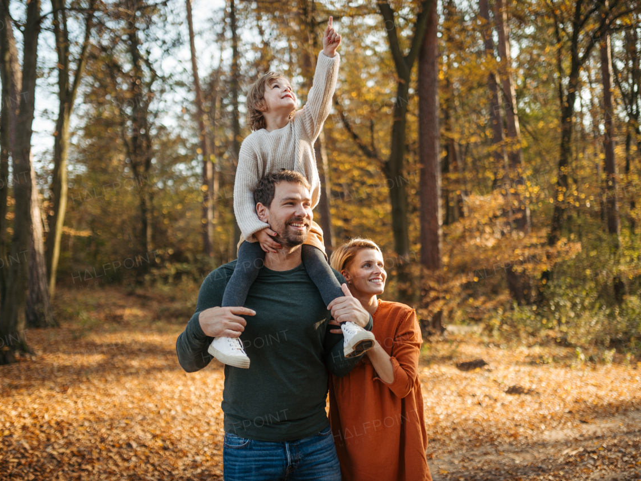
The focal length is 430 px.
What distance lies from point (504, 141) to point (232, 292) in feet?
36.6

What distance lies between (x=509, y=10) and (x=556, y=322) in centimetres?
771

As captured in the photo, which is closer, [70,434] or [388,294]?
[70,434]

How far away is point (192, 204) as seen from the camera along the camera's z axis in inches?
719

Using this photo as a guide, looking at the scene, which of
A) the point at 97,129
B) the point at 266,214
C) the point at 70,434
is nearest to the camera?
the point at 266,214

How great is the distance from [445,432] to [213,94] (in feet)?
38.6

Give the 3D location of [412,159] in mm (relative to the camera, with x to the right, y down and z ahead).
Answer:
(3192, -2796, 14948)

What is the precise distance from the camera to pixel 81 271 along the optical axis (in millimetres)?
16422

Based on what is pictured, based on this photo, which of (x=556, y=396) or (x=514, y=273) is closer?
(x=556, y=396)

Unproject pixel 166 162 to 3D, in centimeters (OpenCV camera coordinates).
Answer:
(-687, -347, 1953)

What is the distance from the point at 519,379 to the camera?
7469mm

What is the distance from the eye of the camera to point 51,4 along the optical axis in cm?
844

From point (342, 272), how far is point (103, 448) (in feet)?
12.7

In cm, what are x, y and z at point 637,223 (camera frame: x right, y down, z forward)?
(911, -49, 1230)

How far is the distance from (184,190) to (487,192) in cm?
1191

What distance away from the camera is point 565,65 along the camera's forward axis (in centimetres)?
1447

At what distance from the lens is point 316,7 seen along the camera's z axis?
8870 mm

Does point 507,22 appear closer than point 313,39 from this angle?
No

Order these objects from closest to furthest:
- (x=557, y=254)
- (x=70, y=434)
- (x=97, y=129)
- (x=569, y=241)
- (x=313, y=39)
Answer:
(x=70, y=434), (x=313, y=39), (x=557, y=254), (x=569, y=241), (x=97, y=129)

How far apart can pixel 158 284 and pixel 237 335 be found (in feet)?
48.4

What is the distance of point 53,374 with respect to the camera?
676 centimetres

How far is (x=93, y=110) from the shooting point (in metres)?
15.8

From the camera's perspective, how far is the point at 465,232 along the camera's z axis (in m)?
9.59
